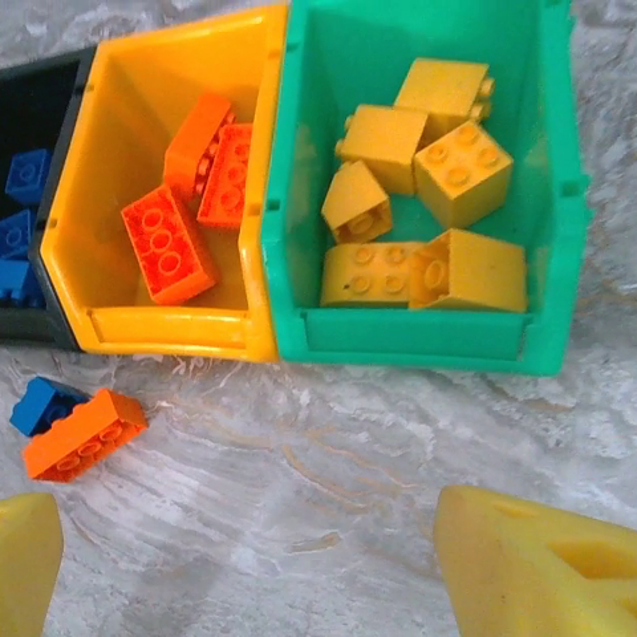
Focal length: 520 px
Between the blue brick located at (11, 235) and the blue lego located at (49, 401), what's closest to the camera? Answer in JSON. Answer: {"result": "blue lego"}
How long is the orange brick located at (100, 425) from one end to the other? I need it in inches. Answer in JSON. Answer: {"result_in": 2.7}
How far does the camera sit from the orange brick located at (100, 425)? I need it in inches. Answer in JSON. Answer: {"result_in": 11.0}
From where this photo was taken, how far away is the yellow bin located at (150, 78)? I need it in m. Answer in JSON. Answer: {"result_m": 0.318}
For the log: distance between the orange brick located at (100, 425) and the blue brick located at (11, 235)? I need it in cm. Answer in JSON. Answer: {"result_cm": 16.9}
